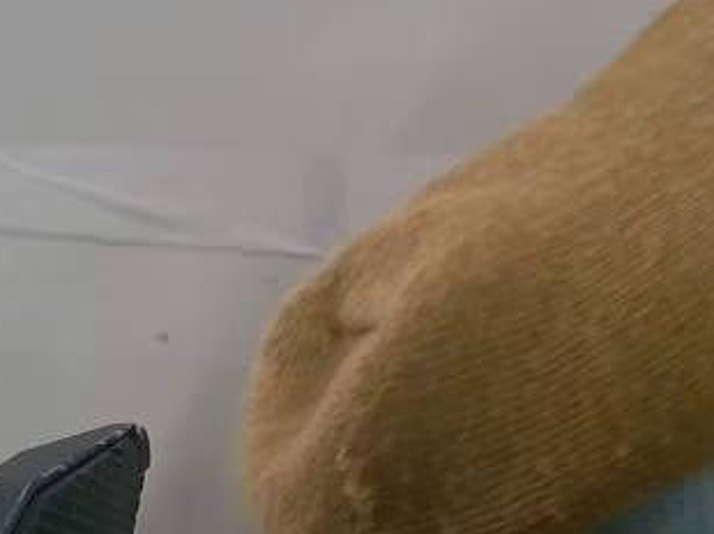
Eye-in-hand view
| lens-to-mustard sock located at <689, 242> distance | 8.8 cm |
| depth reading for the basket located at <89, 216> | no basket visible |
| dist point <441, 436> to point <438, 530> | 0.9 cm |
